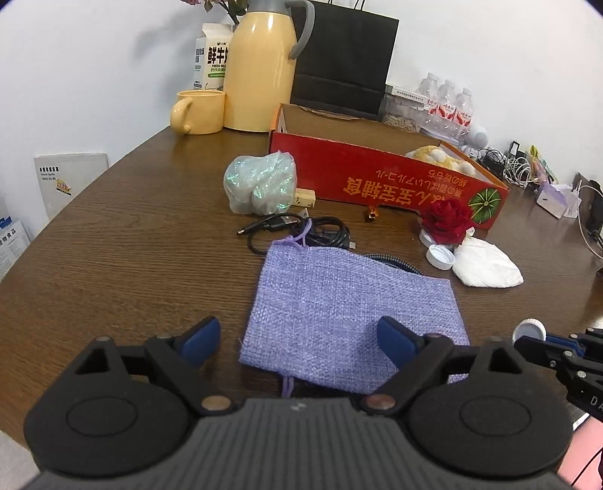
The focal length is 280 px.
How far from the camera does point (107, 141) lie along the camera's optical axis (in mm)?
721

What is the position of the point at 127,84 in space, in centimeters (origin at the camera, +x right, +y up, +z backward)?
(-52.0, 50.5, -62.1)

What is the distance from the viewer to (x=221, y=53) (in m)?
0.476

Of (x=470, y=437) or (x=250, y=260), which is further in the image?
(x=250, y=260)

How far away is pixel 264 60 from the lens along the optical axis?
42.4 centimetres

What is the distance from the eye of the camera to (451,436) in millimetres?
43

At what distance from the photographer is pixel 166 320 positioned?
0.525 feet

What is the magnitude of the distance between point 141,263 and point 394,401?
200mm

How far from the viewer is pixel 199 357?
0.114 metres

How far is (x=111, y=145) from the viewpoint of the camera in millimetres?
731

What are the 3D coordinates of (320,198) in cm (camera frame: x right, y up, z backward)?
(2.3, 6.0, -31.2)

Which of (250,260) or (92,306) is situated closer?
(92,306)

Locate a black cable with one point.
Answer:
(298, 229)

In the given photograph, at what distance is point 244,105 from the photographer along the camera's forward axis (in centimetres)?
47.3

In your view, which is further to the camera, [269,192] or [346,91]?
[346,91]

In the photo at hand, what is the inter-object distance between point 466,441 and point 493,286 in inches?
9.88

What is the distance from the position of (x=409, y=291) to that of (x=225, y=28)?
63.9 cm
